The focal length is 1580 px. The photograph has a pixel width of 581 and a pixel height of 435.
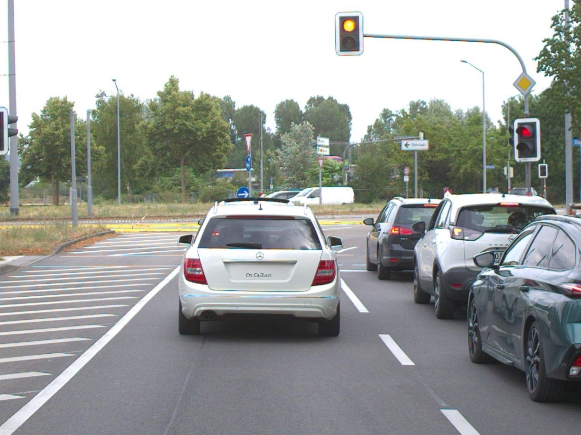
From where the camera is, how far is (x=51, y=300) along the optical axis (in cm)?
2224

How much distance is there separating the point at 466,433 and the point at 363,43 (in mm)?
26292

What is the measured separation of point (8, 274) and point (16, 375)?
14244 mm

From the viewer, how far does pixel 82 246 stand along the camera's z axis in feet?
122

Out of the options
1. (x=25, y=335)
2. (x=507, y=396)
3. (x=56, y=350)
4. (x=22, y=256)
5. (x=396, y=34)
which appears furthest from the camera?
(x=396, y=34)

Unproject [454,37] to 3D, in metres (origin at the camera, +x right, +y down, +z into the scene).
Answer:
(3.76, -4.10, 36.26)

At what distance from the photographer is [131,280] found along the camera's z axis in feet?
87.5

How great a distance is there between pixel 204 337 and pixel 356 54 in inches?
794

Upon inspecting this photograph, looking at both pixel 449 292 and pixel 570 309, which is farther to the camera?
pixel 449 292

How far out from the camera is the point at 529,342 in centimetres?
1290

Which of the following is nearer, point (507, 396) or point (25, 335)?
point (507, 396)

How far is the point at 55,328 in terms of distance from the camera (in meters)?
17.6

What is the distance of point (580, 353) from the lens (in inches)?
446

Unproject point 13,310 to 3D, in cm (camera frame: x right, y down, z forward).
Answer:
(-358, 119, 2028)

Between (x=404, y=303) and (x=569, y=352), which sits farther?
(x=404, y=303)

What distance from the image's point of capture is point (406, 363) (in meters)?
14.8

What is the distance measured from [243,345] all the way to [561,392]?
510 centimetres

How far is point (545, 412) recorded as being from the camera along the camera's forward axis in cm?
1167

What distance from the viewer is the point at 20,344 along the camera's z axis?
15.8 metres

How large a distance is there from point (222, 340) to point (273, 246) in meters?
1.13

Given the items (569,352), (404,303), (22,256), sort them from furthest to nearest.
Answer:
1. (22,256)
2. (404,303)
3. (569,352)

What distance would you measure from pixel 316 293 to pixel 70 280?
11.1m

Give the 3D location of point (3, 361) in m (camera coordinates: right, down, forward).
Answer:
(-2.61, 1.30, 14.30)
